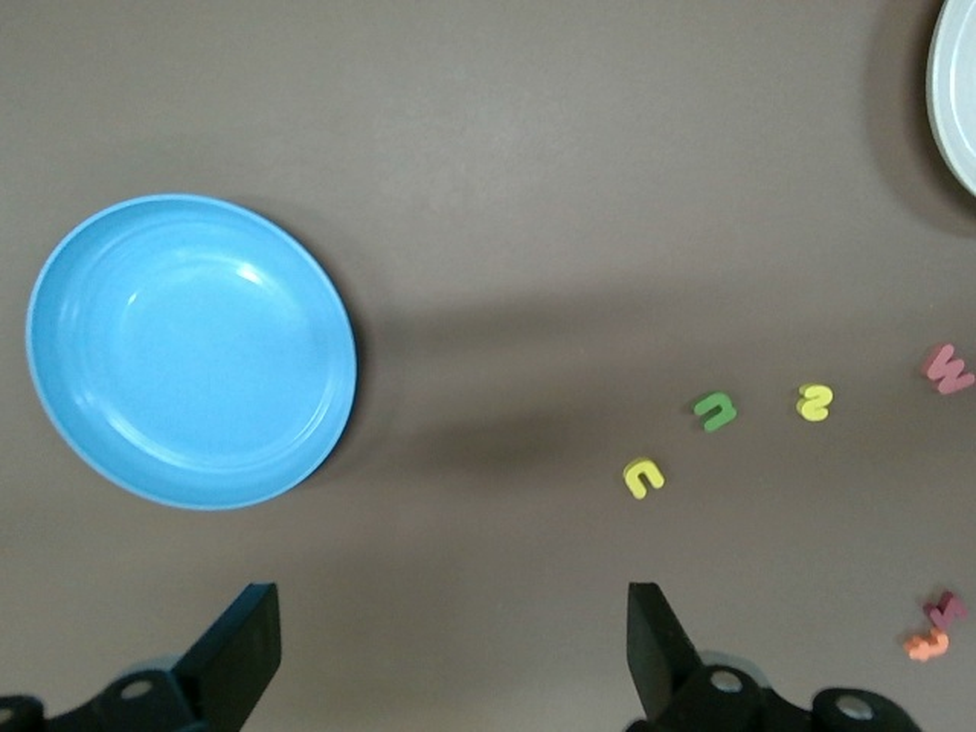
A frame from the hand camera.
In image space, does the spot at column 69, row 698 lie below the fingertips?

yes

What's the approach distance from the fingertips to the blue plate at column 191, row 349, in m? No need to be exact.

0.22 m

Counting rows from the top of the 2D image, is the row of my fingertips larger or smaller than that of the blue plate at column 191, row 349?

larger

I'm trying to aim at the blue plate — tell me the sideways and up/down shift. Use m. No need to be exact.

0.18 m to the left, 0.06 m up

